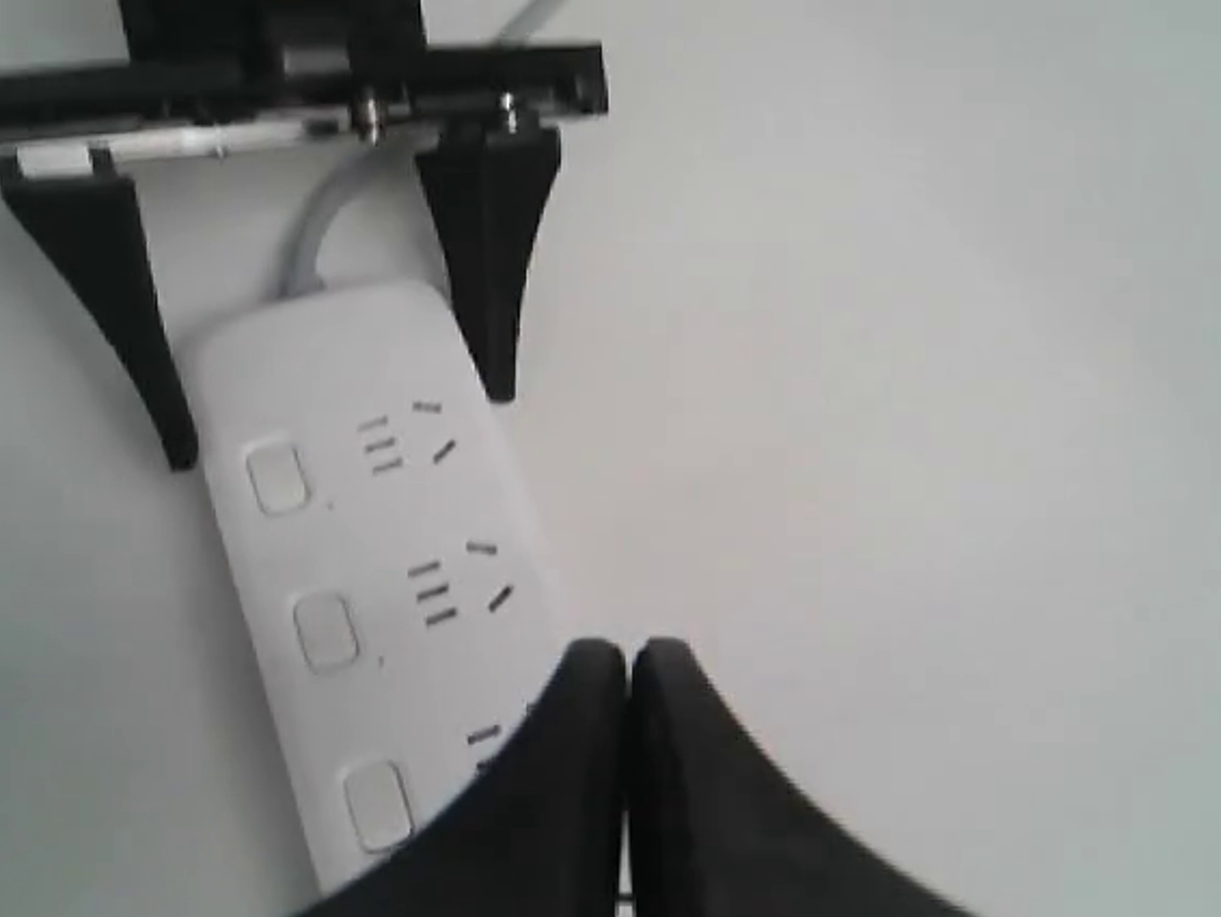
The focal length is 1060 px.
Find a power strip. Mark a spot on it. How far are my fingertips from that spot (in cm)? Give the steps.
Where the fingertips would meet: at (626, 771), depth ≈ 12.0 cm
Power strip: at (410, 626), depth ≈ 24.3 cm
Ahead = object depth − fingertip depth = 24.3 − 12.0 = 12.3 cm
Right of the fingertips ≈ -4.8 cm
Down from the fingertips ≈ 0.2 cm
Distance = √(ahead² + right² + down²) = √(12.3² + (-4.8)² + 0.2²) = 13.2 cm
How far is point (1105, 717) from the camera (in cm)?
27.3
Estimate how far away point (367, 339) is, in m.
0.274
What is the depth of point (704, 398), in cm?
30.1
